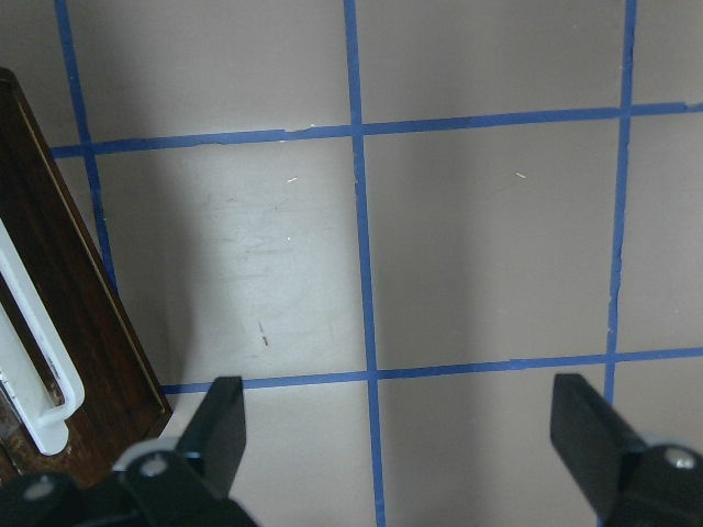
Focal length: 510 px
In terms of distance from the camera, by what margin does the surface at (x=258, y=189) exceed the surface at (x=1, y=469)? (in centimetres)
about 16.6 cm
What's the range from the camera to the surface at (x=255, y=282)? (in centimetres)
about 48.0 cm
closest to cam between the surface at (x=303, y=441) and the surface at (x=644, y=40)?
the surface at (x=644, y=40)
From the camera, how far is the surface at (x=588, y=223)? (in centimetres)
about 47.5 cm
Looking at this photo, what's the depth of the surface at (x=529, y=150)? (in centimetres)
about 45.8 cm
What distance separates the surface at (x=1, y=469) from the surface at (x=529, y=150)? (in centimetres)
about 45.0 cm
